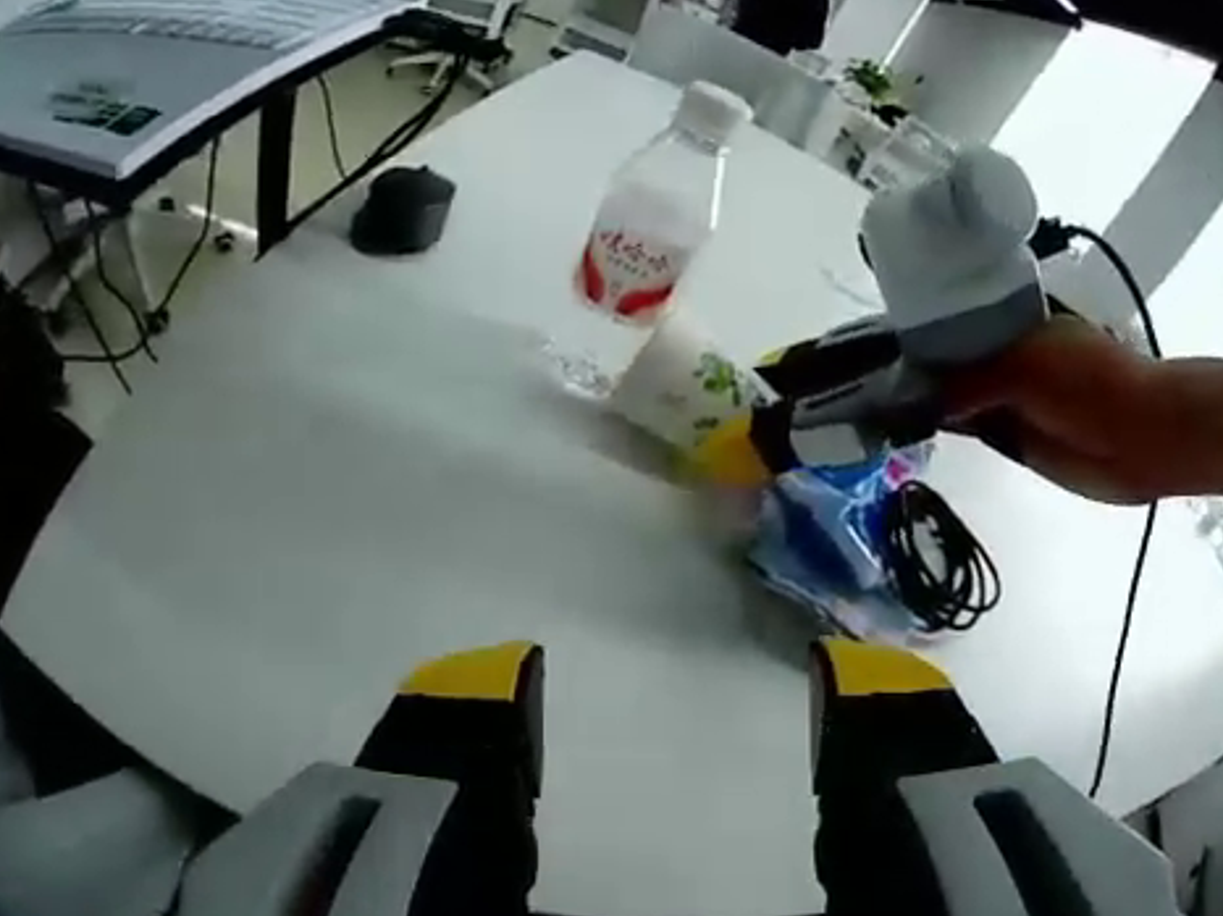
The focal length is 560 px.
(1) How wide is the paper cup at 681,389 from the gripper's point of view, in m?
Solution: 0.055 m
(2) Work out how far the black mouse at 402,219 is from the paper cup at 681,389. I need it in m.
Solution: 0.204 m
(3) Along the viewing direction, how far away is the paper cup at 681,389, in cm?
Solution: 27.2 cm
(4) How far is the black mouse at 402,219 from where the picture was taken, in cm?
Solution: 29.9 cm
